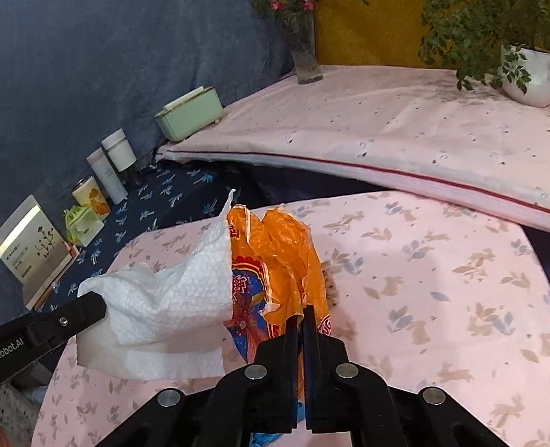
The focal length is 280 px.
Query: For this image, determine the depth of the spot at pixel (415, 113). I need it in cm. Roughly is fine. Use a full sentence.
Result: The spot at pixel (415, 113) lies at roughly 45 cm from the camera.
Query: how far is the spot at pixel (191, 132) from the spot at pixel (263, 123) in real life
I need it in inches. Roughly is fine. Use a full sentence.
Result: distance from the spot at pixel (263, 123) to the spot at pixel (191, 132) is roughly 10 in
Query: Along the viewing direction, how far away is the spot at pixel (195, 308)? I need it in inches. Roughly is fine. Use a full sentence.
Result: From the lens, the spot at pixel (195, 308) is about 6 in away.
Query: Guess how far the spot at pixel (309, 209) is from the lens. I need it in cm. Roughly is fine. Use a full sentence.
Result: The spot at pixel (309, 209) is at a depth of 38 cm.
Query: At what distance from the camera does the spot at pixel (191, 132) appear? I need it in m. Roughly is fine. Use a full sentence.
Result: The camera sees the spot at pixel (191, 132) at a depth of 0.79 m.
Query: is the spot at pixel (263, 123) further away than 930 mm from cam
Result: no
